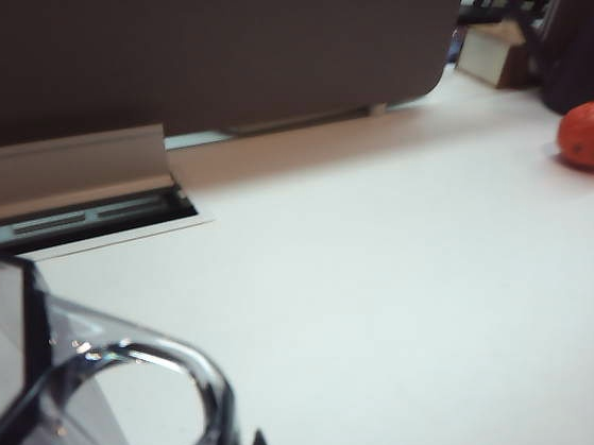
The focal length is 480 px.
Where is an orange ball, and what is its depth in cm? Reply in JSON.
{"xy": [584, 133], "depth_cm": 59.4}
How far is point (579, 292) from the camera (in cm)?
42.3
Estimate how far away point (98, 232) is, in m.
0.450
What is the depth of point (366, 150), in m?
0.618
